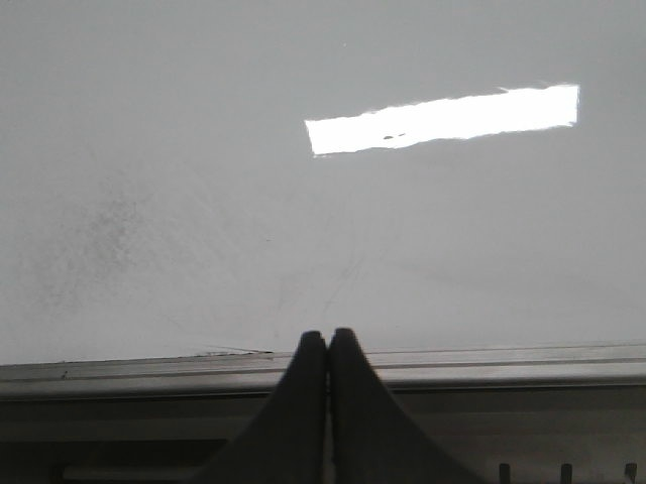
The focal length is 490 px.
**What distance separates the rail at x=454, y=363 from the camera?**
~10.4 inches.

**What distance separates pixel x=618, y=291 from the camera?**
~10.2 inches.

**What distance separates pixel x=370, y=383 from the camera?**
~3.5 inches.

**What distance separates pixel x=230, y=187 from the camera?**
~12.8 inches.

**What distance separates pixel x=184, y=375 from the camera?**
~11.5 inches.

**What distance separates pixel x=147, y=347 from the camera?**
~12.1 inches.

